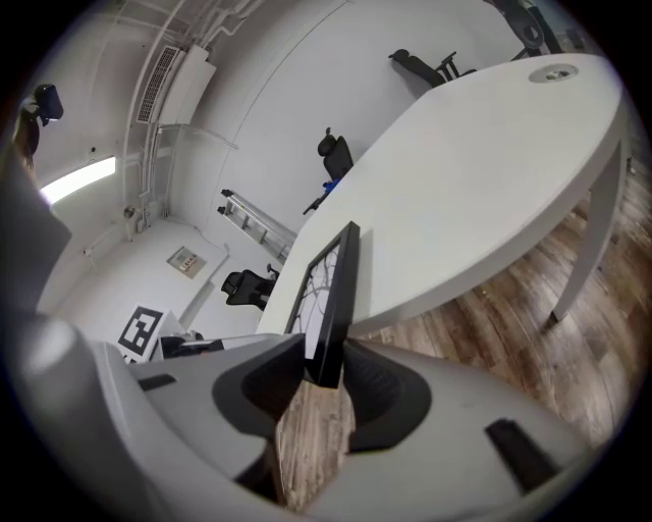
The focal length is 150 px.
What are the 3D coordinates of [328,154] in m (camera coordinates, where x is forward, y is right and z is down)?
(1.399, 0.045, -1.068)

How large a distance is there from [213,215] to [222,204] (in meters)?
0.328

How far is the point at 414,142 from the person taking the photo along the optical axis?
0.212 m

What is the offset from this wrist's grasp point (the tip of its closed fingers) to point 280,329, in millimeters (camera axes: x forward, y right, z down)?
(147, -70, 73)

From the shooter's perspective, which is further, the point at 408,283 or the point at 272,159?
the point at 272,159

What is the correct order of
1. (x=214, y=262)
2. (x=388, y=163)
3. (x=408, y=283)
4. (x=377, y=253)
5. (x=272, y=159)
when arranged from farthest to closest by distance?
(x=214, y=262), (x=272, y=159), (x=388, y=163), (x=377, y=253), (x=408, y=283)

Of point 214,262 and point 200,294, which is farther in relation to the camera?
point 214,262

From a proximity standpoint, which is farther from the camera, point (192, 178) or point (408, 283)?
point (192, 178)

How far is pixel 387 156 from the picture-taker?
0.287 metres

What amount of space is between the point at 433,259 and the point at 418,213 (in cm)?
5.7

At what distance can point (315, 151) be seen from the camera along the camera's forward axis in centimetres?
175.6

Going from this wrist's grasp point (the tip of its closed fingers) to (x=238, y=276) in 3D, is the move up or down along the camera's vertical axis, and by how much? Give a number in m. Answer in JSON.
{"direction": "down", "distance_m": 0.159}

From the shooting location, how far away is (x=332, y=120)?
4.968ft

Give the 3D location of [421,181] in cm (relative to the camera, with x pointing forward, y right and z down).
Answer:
(14.5, 10.9, -8.6)

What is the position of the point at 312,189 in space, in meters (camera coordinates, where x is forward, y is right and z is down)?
(2.056, -0.168, -0.982)

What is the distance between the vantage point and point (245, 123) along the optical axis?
1518mm

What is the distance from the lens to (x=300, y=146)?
1722 mm

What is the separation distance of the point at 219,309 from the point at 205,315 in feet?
0.820

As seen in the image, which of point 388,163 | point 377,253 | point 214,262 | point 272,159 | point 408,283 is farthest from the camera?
point 214,262

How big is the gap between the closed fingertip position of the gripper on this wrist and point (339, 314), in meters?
0.027

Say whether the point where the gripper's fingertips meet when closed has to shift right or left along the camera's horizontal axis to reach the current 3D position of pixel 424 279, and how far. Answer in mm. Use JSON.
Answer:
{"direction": "right", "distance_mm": 73}

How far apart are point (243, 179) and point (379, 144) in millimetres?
2233

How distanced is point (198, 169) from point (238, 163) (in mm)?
793

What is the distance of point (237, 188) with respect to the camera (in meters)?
2.053

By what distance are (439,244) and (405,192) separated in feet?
0.324

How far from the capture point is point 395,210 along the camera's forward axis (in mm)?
162

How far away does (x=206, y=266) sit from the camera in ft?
7.557
